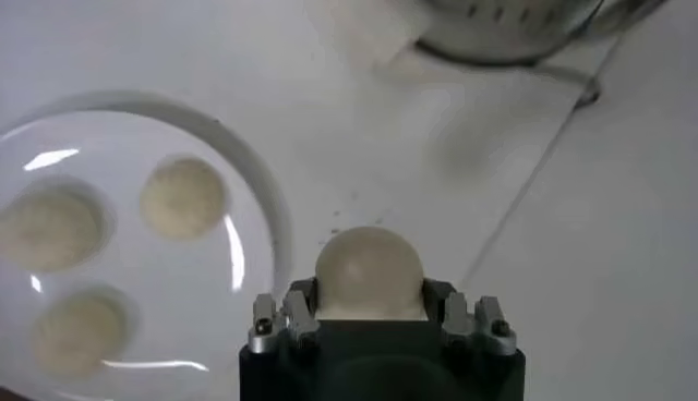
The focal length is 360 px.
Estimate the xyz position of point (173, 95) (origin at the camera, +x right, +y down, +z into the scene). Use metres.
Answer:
(-0.204, -0.122, 0.404)

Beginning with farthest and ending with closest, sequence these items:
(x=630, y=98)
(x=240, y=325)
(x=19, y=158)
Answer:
(x=630, y=98) → (x=240, y=325) → (x=19, y=158)

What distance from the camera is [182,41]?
396 millimetres

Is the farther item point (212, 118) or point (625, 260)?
point (625, 260)

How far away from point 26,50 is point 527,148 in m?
0.617

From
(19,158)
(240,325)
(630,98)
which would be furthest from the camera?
(630,98)

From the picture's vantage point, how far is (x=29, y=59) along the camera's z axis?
1.208 feet

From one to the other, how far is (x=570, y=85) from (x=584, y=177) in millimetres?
142

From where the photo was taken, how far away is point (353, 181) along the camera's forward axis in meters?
0.471

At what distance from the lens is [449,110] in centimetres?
48.3

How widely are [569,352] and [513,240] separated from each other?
0.253 m

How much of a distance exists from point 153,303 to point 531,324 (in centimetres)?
56.8

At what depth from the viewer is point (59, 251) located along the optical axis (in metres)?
0.406

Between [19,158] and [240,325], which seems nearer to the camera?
[19,158]

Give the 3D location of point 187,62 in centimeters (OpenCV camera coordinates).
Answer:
(-18.8, -15.8, 40.1)

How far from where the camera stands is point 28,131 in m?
0.375

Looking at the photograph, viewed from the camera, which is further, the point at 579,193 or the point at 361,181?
the point at 579,193

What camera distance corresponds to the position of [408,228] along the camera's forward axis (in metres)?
0.503

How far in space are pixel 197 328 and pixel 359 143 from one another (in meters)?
0.319

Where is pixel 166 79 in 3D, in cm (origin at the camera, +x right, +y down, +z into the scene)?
(-21.0, -13.9, 39.9)

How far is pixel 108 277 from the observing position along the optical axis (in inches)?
16.68

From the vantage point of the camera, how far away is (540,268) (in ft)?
1.864

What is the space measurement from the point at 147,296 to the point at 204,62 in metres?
0.291
